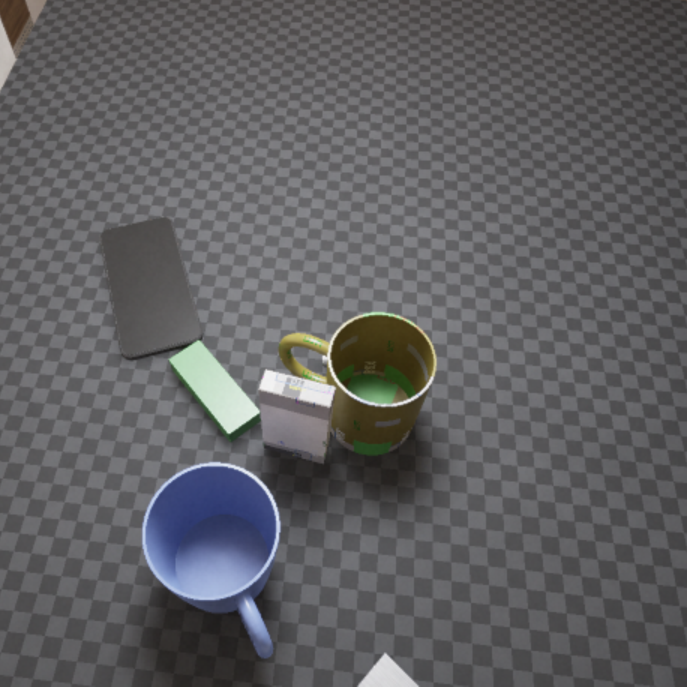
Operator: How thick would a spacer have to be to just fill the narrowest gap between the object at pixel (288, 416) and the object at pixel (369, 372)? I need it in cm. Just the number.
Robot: 0.6
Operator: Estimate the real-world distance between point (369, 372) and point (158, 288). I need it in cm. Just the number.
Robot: 20.1
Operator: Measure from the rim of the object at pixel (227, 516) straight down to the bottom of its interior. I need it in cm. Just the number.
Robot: 7.9
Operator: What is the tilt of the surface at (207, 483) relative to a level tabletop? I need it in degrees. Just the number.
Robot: 86
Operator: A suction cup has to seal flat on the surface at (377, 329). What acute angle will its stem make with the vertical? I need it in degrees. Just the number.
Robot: 89
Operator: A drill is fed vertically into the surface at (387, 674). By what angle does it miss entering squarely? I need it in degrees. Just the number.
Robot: 0
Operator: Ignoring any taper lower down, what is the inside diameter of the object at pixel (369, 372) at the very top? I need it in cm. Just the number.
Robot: 7.2
